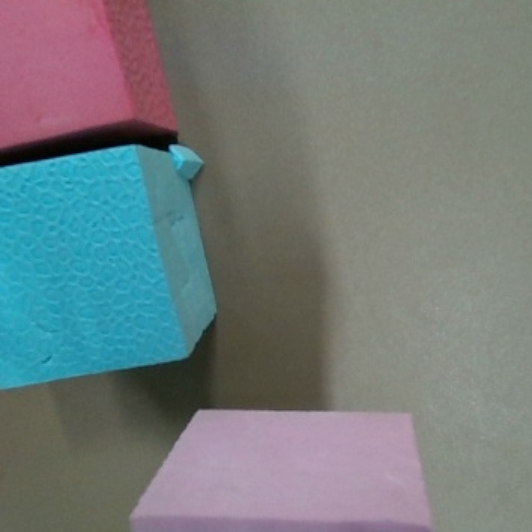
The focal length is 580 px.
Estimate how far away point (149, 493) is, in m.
0.126
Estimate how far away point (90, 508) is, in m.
0.243
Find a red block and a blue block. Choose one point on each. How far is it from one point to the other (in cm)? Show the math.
Red block: at (9, 54), depth ≈ 14.2 cm
Blue block: at (69, 265), depth ≈ 15.6 cm
Gap across the image ≈ 5.1 cm
Depth gap = 15.6 − 14.2 = 1.4 cm
Straight-line distance = √(gap across the image² + depth gap²) = √(5.1² + 1.4²) = 5.3 cm
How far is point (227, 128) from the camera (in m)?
0.204
